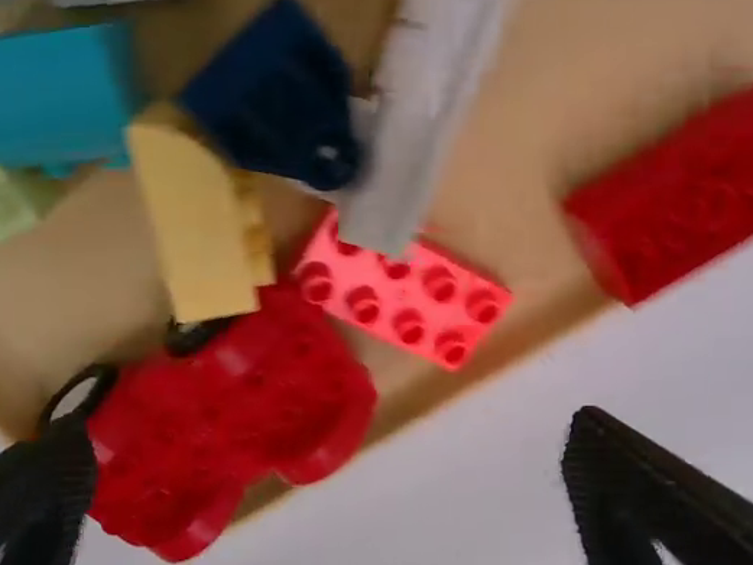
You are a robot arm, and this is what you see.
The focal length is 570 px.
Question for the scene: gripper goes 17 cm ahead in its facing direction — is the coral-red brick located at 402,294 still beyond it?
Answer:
no
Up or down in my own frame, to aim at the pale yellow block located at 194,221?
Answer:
up
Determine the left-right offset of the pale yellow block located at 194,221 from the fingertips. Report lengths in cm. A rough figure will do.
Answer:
left by 3 cm
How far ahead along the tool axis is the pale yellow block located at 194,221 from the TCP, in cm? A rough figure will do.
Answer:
5 cm
